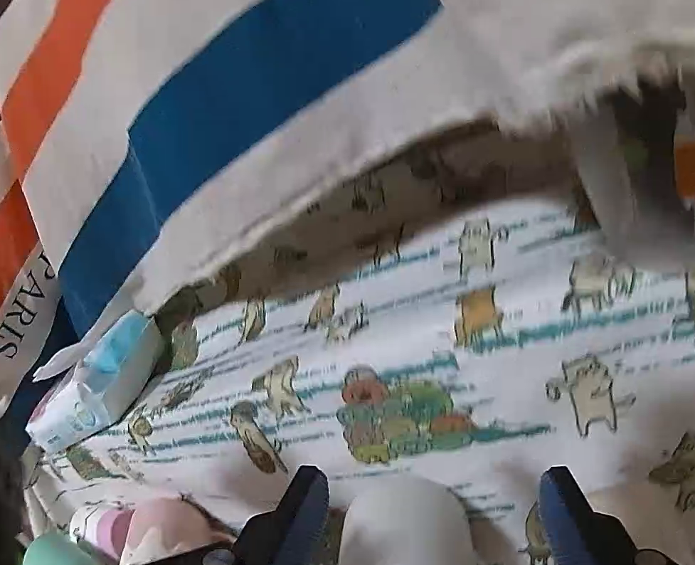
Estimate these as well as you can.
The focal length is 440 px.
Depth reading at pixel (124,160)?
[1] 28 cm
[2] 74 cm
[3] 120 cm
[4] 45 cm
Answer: 1
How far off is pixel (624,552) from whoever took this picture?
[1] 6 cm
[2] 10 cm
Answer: 1
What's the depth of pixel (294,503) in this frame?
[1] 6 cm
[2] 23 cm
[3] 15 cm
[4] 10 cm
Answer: 4
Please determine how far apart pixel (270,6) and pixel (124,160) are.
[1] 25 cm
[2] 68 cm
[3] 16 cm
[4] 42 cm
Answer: 3
